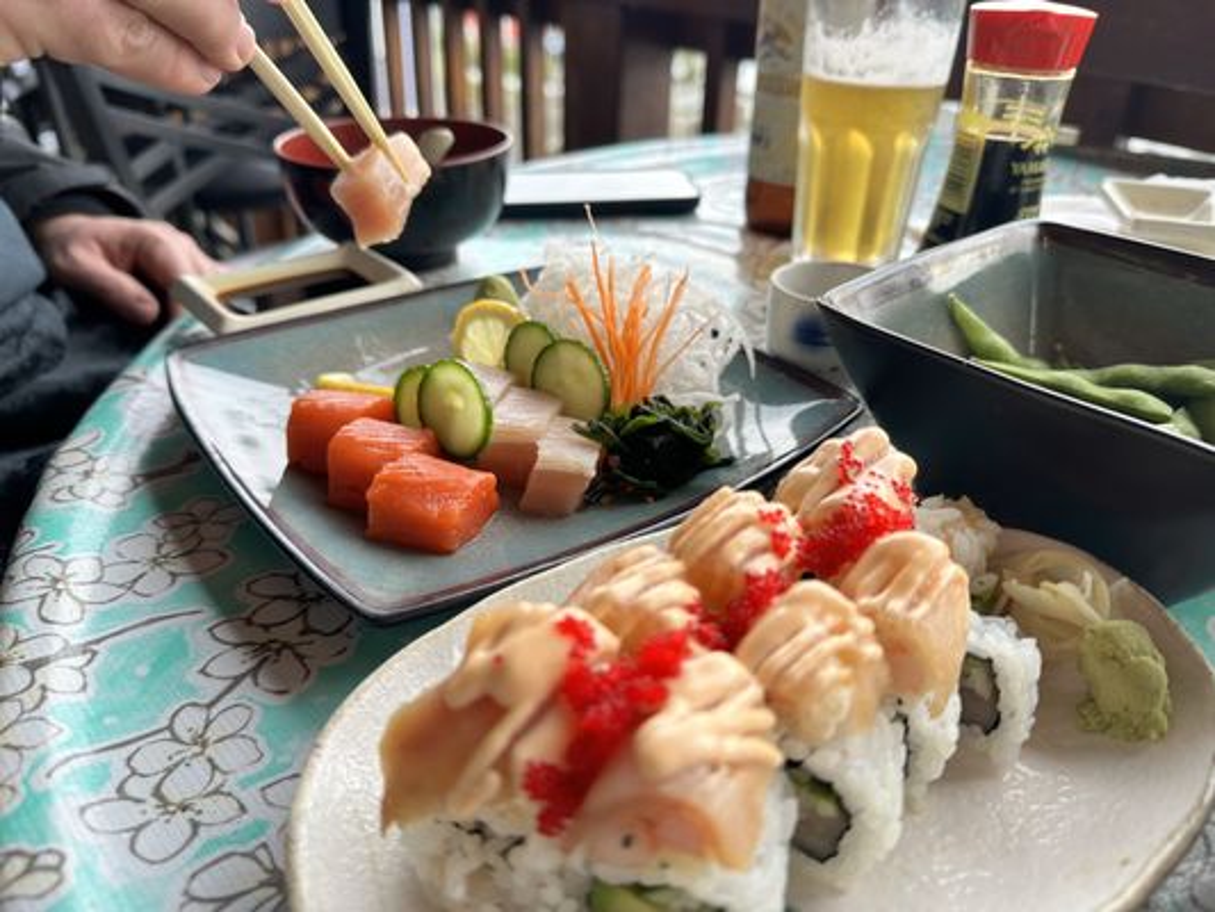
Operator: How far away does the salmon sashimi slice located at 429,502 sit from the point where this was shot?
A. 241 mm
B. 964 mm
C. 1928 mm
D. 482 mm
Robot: D. 482 mm
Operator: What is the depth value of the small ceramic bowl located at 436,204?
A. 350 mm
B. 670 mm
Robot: B. 670 mm
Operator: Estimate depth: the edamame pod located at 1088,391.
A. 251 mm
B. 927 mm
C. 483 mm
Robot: C. 483 mm
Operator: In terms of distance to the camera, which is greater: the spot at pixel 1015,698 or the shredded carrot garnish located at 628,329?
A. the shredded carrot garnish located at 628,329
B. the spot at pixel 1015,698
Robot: A. the shredded carrot garnish located at 628,329
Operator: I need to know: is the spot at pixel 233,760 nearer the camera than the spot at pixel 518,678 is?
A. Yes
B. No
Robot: B. No
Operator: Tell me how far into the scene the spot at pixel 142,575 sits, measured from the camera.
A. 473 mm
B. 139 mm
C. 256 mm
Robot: A. 473 mm
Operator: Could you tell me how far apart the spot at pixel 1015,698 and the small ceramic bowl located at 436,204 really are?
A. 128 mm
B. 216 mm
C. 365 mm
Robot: C. 365 mm
